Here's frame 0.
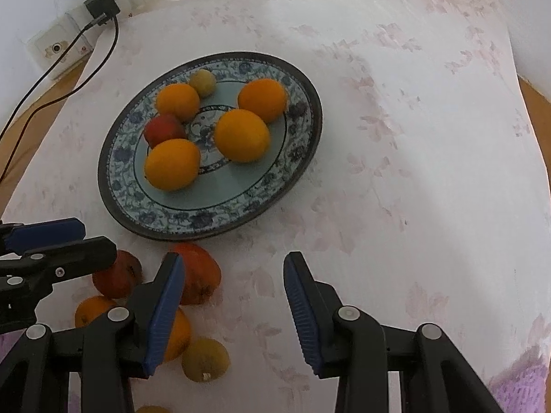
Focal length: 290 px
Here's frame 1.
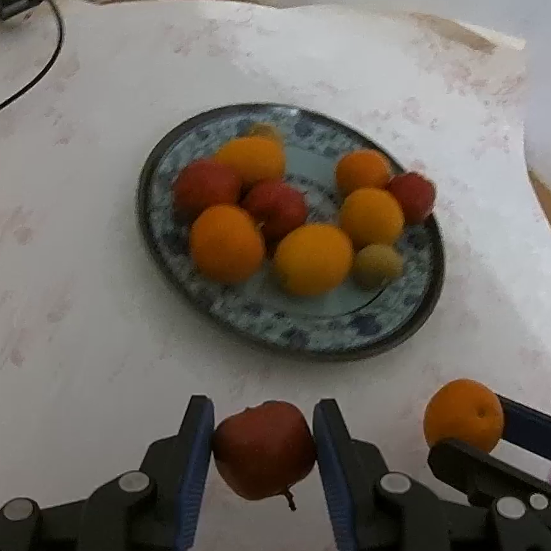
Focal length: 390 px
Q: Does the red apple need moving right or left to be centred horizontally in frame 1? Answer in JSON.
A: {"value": "left"}
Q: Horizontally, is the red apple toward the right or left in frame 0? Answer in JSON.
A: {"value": "left"}
